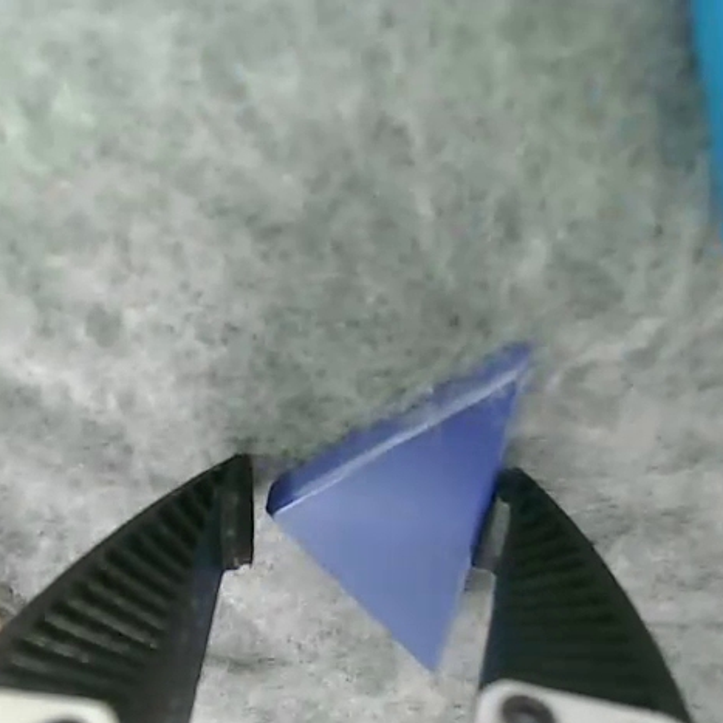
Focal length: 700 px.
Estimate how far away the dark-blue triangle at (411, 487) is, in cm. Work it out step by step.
True size ≈ 2.9 cm
Endpoints: (312, 458), (486, 509)
Size in the image = √((486 - 312)² + (509 - 458)²) = 181 px
Depth = focal length · true size / size in the image = 700 · 2.9 / 181 = 11.2 cm
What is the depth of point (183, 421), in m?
0.11
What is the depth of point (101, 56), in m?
0.08
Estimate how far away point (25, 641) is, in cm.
8.3
